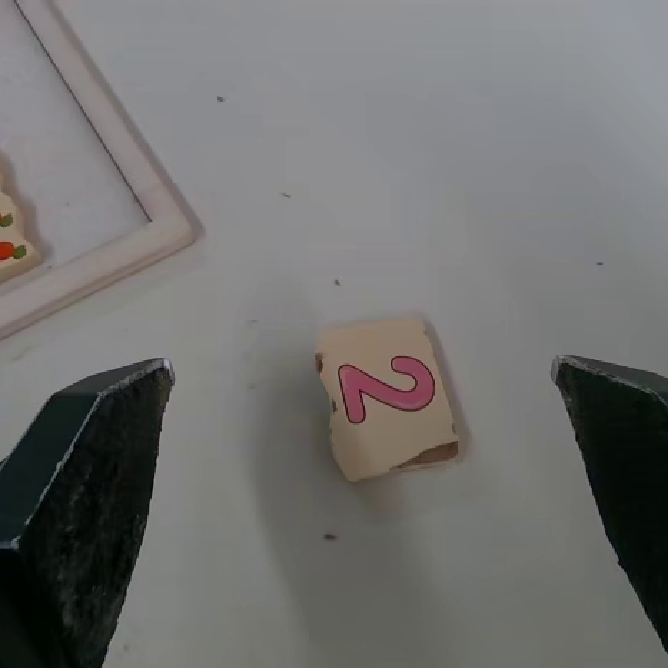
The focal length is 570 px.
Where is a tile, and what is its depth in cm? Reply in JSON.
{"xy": [392, 422], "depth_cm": 12.3}
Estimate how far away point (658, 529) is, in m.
0.073
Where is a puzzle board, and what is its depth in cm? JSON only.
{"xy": [97, 228], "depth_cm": 15.0}
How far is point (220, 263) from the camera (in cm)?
14.6
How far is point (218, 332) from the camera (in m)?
0.137
